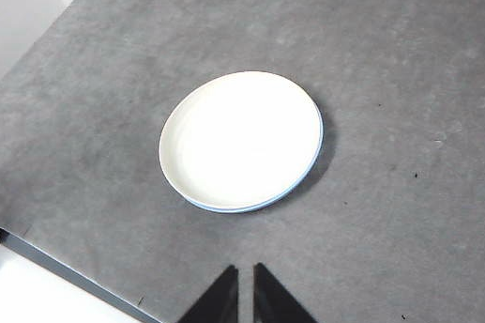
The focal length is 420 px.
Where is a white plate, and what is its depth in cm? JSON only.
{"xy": [238, 139], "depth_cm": 53.7}
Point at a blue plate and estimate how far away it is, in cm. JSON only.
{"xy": [316, 146], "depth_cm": 48.4}
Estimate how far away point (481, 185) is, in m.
0.423
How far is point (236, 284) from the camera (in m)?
0.116
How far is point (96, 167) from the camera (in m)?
0.600
